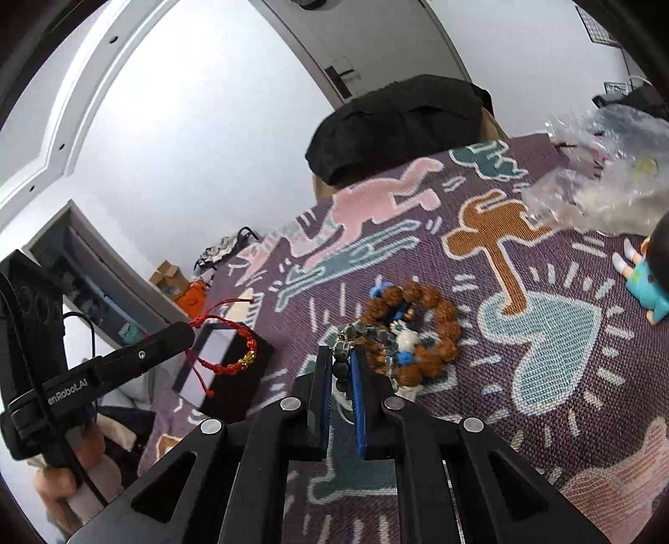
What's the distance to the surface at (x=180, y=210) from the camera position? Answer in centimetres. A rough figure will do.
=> 179 cm
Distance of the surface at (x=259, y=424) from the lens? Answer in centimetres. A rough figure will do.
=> 7 cm
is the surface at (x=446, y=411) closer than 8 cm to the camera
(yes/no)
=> No
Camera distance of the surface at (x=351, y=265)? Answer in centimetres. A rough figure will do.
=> 34 cm
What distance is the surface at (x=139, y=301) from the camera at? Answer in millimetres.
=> 2228 mm
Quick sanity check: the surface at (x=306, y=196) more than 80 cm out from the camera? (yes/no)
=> Yes
